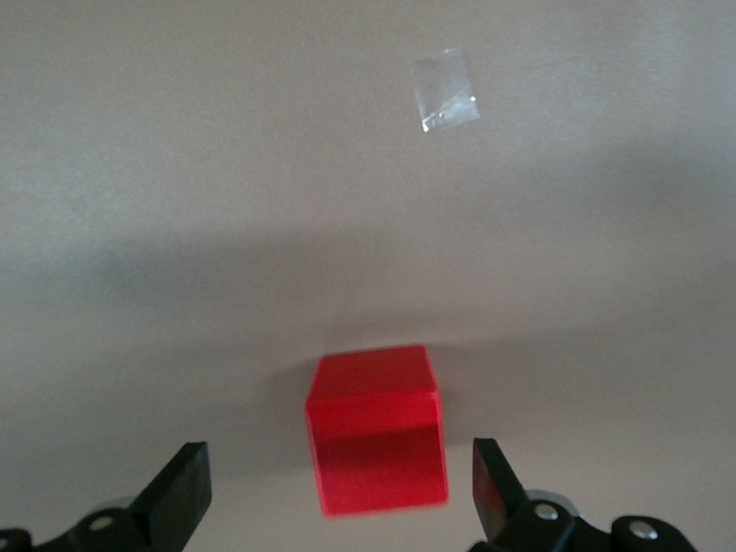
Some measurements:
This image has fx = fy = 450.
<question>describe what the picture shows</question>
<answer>A red block sits between the open black fingers of a gripper on a plain greyish-beige surface, with a small clear piece of plastic lying further away.</answer>
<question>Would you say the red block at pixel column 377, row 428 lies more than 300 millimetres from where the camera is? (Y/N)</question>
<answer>N</answer>
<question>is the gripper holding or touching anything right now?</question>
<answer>No, nothing.</answer>
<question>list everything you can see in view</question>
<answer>A red block, a small piece of clear plastic, and two black gripper fingers over a plain greyish-beige surface.</answer>
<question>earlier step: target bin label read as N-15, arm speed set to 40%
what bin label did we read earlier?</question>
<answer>The bin label was N-15.</answer>
